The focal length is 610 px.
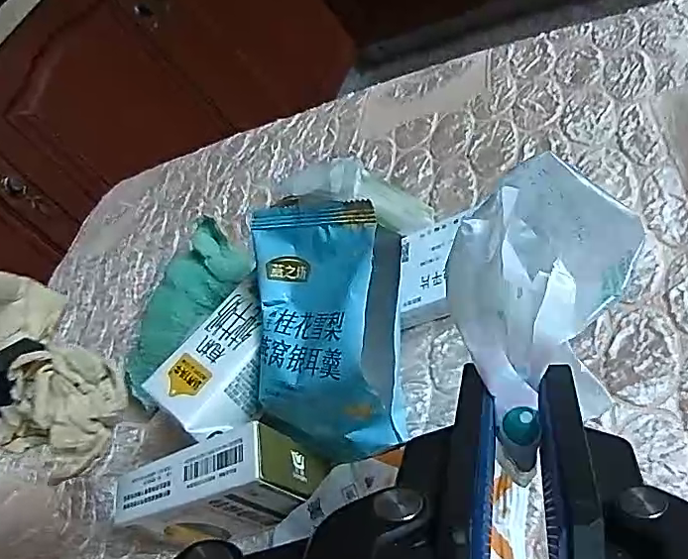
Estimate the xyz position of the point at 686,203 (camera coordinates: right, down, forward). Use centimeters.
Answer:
(13.9, -3.0, 22.1)

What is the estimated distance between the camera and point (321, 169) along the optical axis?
26.6cm

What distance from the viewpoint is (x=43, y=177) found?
0.904m

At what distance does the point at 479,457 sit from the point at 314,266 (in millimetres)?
179

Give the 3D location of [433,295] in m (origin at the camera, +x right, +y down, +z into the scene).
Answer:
(0.038, 0.007, 0.260)

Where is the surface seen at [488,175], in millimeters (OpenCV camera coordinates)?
(73, -53, 304)

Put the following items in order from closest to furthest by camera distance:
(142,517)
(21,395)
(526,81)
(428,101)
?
(21,395)
(142,517)
(526,81)
(428,101)

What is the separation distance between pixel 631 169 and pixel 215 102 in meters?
1.061

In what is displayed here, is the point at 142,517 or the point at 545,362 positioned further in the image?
the point at 142,517

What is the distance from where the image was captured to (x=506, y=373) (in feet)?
0.351

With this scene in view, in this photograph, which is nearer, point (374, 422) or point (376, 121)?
point (374, 422)

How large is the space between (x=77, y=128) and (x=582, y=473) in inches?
40.90

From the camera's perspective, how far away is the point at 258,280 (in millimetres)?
304

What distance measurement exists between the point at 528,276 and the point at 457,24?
1422 millimetres

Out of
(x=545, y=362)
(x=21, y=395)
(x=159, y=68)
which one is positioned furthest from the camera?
(x=159, y=68)

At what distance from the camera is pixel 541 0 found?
123.8cm

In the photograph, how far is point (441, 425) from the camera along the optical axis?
242mm

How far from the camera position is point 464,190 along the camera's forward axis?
0.308 meters

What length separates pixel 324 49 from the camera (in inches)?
56.89

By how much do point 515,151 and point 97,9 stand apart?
95.2 centimetres

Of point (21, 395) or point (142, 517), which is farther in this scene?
point (142, 517)

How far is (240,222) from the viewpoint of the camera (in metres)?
0.434

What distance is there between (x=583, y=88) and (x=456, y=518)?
0.927ft
